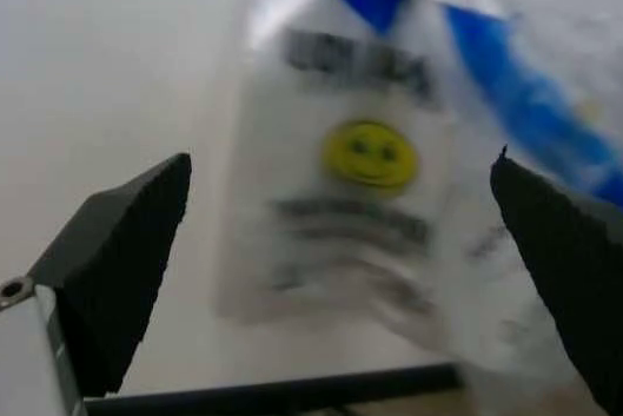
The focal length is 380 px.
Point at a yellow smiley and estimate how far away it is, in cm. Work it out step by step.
Pixel: (369, 153)
Edges: (323, 144), (417, 163)
Size in pixels = √((417 − 323)² + (163 − 144)²) = 96 px
Actual size ≈ 11.6 cm
Distance from the camera = focal length × actual size / size in pixels = 380 × 11.6 / 96 = 45.9 cm
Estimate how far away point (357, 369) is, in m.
0.638
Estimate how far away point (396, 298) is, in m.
0.504
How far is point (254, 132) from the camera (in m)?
0.394
